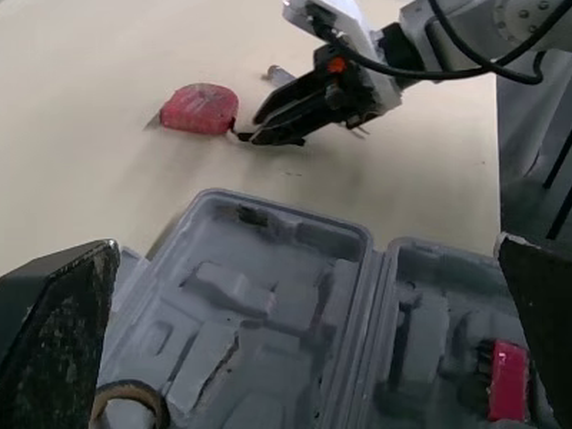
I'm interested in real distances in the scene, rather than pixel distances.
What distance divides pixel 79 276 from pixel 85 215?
299 mm

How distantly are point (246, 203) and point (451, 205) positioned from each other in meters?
0.146

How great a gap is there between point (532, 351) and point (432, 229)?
0.292 meters

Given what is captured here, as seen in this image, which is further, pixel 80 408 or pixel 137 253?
pixel 137 253

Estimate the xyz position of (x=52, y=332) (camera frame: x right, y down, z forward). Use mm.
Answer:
(-30, 15, 72)

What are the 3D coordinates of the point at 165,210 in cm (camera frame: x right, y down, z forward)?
(-8.0, -0.3, 37.5)

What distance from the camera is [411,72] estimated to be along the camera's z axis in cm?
37.9

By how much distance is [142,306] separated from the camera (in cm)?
30.2

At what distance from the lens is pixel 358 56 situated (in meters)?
0.378

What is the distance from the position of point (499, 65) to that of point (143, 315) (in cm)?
27.0

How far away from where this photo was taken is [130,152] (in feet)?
1.393

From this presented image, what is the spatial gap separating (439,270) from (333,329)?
0.085m

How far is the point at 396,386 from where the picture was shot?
0.278 meters

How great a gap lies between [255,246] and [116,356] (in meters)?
0.109

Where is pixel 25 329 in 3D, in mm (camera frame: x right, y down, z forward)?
(-30, 13, 65)

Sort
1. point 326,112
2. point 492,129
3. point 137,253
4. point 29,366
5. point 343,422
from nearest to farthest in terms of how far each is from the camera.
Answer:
point 29,366 → point 343,422 → point 137,253 → point 326,112 → point 492,129

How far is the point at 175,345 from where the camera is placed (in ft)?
0.941

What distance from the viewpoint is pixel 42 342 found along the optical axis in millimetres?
69

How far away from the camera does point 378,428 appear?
262mm

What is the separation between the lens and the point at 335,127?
18.56 inches

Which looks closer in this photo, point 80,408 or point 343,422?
point 80,408

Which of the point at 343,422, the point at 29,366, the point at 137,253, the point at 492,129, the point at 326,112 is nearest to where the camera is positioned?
the point at 29,366

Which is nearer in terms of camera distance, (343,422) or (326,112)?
(343,422)
